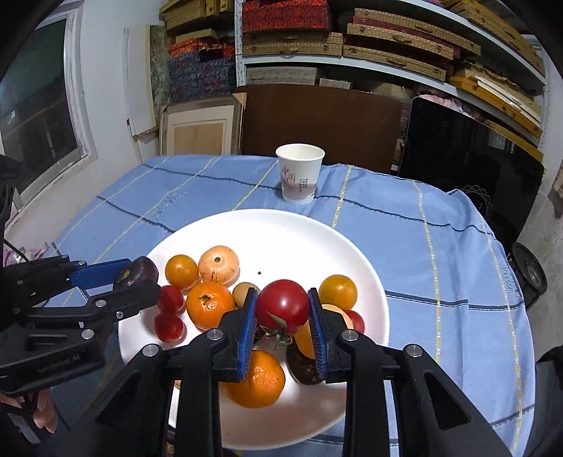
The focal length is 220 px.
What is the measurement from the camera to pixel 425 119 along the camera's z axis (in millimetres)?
721

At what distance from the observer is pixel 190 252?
9.53 inches

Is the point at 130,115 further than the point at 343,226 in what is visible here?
Yes

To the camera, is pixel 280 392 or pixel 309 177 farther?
pixel 309 177

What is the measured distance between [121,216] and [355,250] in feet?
1.321

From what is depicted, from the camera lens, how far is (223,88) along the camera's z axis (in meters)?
1.064

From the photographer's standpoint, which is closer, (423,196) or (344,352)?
(344,352)

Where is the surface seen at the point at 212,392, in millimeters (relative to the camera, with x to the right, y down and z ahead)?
(-20, 44, 48)

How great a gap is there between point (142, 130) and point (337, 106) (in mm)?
1241

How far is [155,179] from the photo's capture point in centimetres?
42.8

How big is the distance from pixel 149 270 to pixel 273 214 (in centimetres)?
16.8

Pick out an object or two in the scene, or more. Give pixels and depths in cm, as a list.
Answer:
- red tomato (283, 306): 10.2 cm
- orange mandarin (208, 309): 16.6 cm
- pale peach-coloured fruit (219, 264): 20.8 cm

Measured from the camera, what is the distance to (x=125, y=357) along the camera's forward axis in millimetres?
128

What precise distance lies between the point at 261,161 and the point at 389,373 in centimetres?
46.4

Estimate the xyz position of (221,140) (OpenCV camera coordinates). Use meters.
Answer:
(-0.349, -0.565, 1.113)

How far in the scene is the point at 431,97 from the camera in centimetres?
72.0

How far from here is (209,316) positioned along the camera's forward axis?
0.541 ft

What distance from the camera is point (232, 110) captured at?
102.2 centimetres
